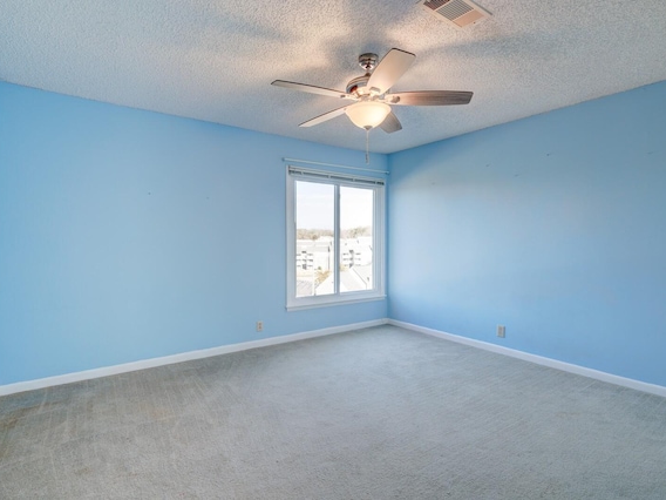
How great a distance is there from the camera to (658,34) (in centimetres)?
232

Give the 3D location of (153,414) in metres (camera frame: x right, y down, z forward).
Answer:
(-1.30, 1.19, 2.60)

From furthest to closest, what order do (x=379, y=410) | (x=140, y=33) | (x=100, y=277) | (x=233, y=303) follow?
1. (x=233, y=303)
2. (x=100, y=277)
3. (x=379, y=410)
4. (x=140, y=33)

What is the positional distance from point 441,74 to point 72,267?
11.5 feet

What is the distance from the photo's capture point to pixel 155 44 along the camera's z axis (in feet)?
7.78

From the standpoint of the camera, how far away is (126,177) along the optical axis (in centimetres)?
343

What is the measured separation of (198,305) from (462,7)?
3420 mm

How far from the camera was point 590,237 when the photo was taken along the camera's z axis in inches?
136

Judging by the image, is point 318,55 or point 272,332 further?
point 272,332

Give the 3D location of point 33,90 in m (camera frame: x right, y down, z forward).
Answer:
(-2.51, -1.33, 2.99)

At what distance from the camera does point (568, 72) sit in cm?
284

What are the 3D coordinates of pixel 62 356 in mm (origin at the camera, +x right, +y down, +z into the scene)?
(-2356, 924, 3120)

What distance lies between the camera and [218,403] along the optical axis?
278 centimetres

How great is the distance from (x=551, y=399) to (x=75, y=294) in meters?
4.10

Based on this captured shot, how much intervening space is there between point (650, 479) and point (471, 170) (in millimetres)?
3264

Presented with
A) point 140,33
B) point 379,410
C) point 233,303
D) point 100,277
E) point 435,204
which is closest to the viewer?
point 140,33

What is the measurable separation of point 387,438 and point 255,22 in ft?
8.79

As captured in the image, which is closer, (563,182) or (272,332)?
(563,182)

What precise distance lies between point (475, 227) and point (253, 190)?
266 cm

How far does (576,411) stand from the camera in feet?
8.98

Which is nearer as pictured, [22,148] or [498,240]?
[22,148]

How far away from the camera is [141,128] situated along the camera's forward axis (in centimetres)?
350

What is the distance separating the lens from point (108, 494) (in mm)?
1780
